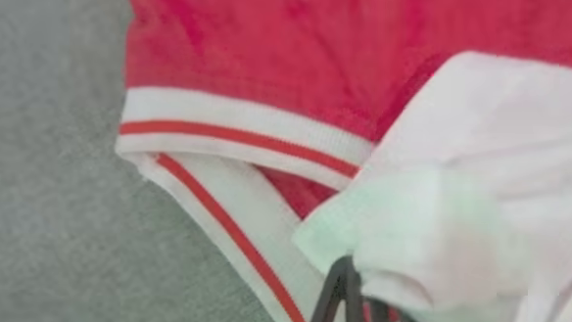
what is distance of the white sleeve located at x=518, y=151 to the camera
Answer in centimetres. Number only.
12.8
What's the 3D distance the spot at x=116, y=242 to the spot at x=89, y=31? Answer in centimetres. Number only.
6.8
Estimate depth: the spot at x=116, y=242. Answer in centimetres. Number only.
16.3
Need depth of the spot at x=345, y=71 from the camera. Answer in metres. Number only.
0.145
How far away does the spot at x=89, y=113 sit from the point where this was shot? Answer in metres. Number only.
0.167
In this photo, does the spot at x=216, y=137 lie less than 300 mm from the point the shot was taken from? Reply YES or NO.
YES.
